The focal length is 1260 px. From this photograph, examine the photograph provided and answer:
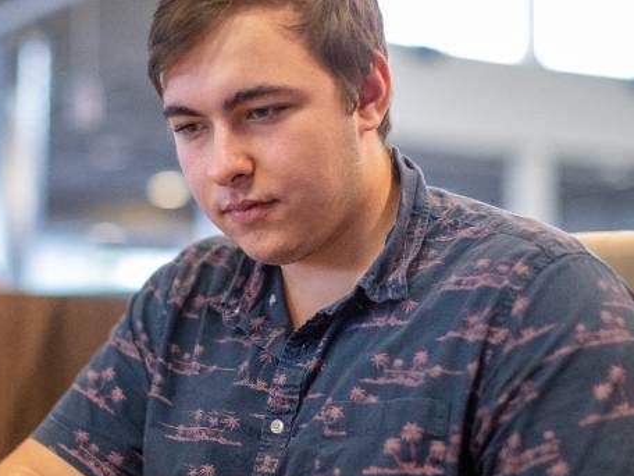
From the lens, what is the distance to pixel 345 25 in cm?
135

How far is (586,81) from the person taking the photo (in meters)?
9.46

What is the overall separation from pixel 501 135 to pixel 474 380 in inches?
336

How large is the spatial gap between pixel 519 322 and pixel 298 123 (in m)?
0.31

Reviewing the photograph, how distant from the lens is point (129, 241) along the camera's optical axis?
2156cm

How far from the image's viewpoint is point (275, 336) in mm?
1371

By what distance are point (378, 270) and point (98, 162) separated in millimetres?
14611

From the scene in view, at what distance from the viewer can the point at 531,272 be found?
1.18m

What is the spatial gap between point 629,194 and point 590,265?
13476mm

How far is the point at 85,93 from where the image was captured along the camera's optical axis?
355 inches

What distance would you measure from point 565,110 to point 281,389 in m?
8.52

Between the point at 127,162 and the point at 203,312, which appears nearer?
the point at 203,312

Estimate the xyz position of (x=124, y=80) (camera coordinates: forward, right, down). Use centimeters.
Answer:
(1108, -169, -139)

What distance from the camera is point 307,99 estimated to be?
1.30m

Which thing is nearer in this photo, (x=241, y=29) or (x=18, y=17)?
(x=241, y=29)

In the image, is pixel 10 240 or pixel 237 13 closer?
pixel 237 13

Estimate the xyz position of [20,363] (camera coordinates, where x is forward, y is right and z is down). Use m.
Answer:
(1.95, -0.46, 0.20)

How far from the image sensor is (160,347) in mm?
1468

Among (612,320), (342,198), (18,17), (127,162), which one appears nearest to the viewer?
(612,320)

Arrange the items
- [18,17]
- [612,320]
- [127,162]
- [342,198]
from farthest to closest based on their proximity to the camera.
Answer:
[127,162] → [18,17] → [342,198] → [612,320]

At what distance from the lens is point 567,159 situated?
1093 cm

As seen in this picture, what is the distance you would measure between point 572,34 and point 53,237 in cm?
1581

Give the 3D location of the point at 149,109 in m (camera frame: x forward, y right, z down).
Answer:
(12.23, -1.63, -1.25)
